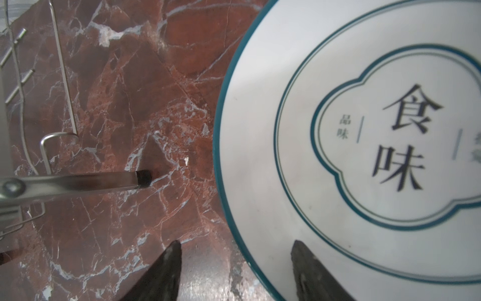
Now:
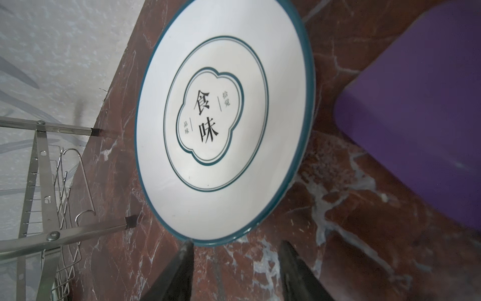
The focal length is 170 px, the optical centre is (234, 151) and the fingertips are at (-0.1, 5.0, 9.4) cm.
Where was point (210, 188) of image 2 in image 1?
[353, 254]
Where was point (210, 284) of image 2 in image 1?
out of view
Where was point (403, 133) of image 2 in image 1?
out of view
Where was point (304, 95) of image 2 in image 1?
out of view
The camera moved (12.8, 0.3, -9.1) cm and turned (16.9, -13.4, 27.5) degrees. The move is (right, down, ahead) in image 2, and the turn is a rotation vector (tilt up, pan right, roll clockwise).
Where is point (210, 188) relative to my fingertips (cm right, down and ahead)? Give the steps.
In image 1: (353, 254)
Lens distortion: small
With the camera's turn undone = (353, 254) rotated by (-16.9, 13.4, -27.5) degrees = (545, 259)
Parallax in x = 545 − 210 = 335 px
Pixels from centre = 545 − 234 = 311 px
Depth = (focal length × move right − pixels from centre × move ahead) / parallax = (170 × 12.8 − 311 × (-9.1)) / 335 = (2176 − (-2830.1)) / 335 = 5006.1 / 335 = 14.9 cm
Right of the camera ≈ -2.1 cm
Down from the camera ≈ 3.0 cm
Offset = (right, down, depth) − fingertips = (-2.1, 3.0, 14.9) − (-0.1, 5.0, 9.4) = (-2.0, -2.0, 5.5) cm
Between the fingers? no
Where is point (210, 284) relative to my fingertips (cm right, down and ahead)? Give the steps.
In image 1: out of view, so can't triangulate
Depth ≈ 15.3 cm
Right of the camera ≈ -2.2 cm
Down from the camera ≈ 11.2 cm
Offset = (right, down, depth) − fingertips = (-2.2, 11.2, 15.3) − (-0.1, 5.0, 9.4) = (-2.1, 6.2, 5.9) cm
Between the fingers? no
